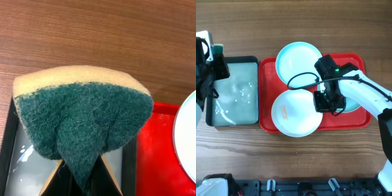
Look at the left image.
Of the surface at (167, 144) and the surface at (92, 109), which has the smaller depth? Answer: surface at (92, 109)
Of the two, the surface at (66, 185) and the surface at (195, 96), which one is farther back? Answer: surface at (195, 96)
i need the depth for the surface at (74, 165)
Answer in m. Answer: 0.08
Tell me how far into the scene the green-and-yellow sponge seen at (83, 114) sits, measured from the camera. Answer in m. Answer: 0.07
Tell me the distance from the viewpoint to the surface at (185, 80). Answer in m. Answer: 0.37
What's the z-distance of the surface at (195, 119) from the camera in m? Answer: 0.34
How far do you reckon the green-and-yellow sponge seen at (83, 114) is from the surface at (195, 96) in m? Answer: 0.31
